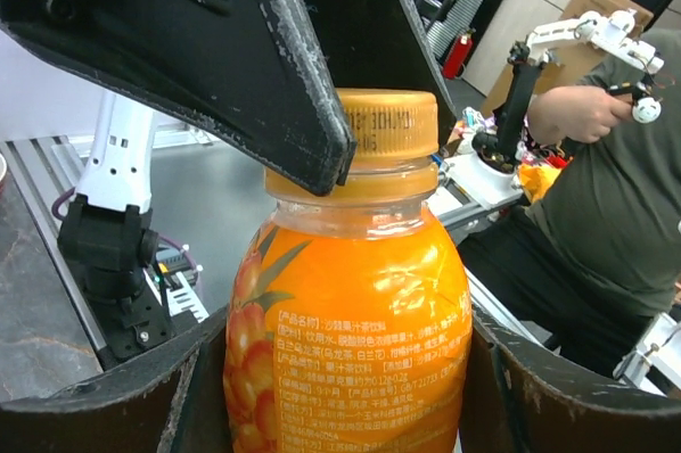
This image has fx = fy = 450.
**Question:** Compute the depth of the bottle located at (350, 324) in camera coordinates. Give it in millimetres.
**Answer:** about 88mm

